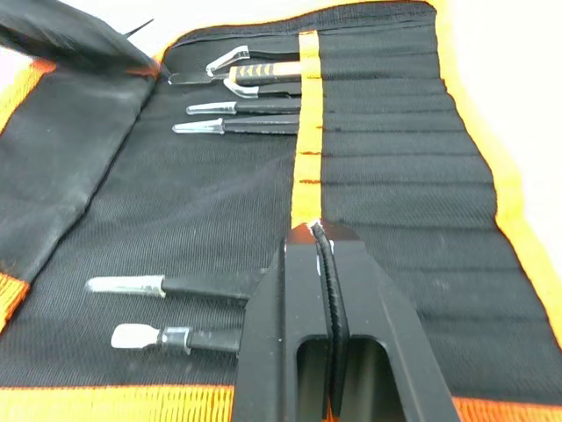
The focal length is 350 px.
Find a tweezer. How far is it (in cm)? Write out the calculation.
Pixel: (277, 123)
Opposite edges: (176, 124), (298, 124)
Size in the image = 298 - 176 = 122 px
Physical size ≈ 5.7 cm
Distance from the camera = focal length × physical size / size in the image = 350 × 5.7 / 122 = 16.4 cm
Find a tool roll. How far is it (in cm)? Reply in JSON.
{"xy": [202, 202], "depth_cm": 12.7}
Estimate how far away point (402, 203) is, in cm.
11.5
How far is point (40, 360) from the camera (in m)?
0.09
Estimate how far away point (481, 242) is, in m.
0.10
